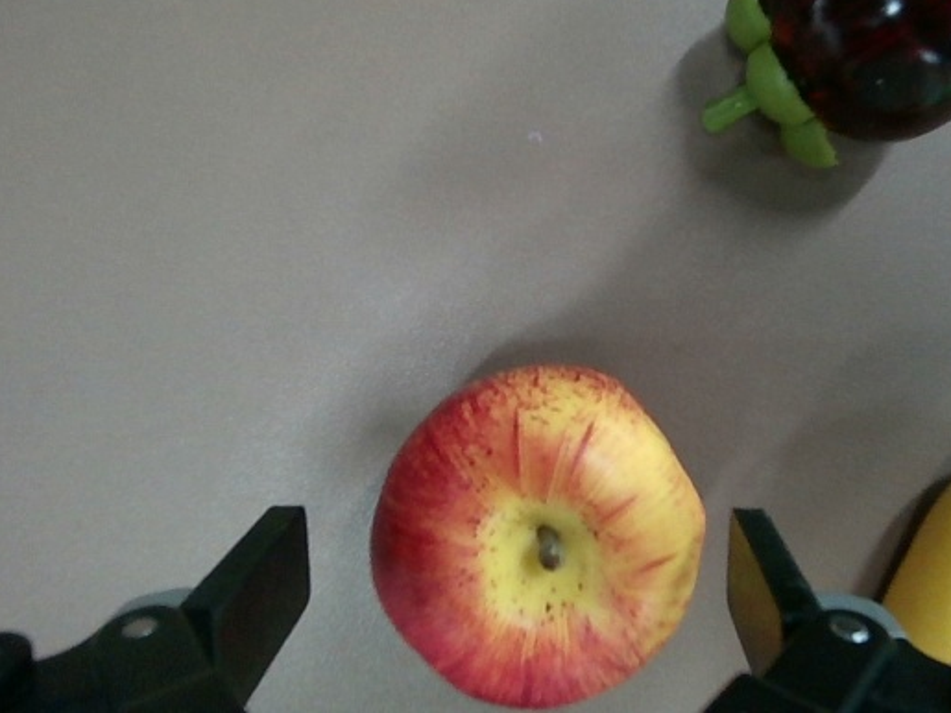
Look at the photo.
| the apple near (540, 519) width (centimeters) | 6.7 |
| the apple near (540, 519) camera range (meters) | 0.146 |
